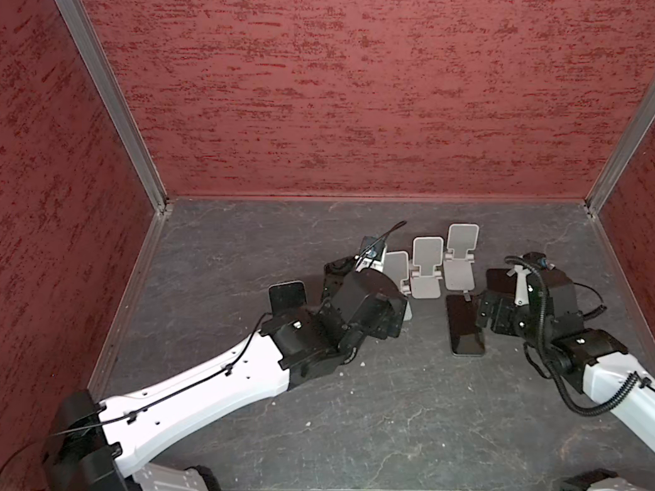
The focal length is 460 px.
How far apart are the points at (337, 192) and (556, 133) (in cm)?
57.2
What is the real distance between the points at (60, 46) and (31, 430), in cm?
69.9
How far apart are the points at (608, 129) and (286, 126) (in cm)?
77.4
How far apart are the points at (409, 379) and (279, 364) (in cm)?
48.9
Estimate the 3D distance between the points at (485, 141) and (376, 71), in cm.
33.3
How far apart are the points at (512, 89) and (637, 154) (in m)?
0.371
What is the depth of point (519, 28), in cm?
89.6
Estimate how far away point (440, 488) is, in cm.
79.6
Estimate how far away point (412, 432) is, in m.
0.854
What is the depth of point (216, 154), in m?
1.149
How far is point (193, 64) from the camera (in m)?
0.961
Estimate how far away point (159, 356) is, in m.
0.949
